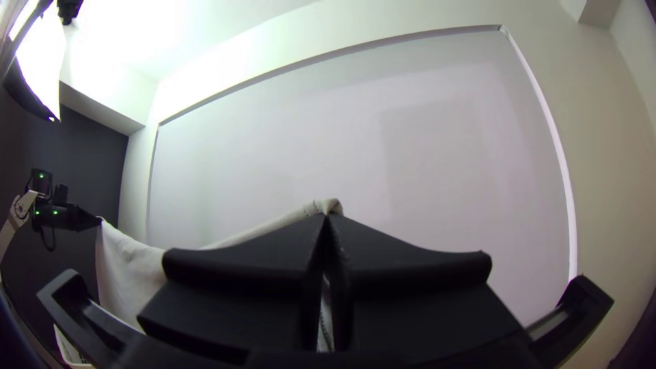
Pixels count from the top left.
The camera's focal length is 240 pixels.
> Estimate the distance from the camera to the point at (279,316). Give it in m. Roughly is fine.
about 0.03 meters
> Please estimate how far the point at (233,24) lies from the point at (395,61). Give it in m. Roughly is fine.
about 0.89 meters
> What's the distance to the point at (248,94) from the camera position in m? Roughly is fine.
about 0.96 meters
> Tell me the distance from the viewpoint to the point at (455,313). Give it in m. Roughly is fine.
about 0.03 meters
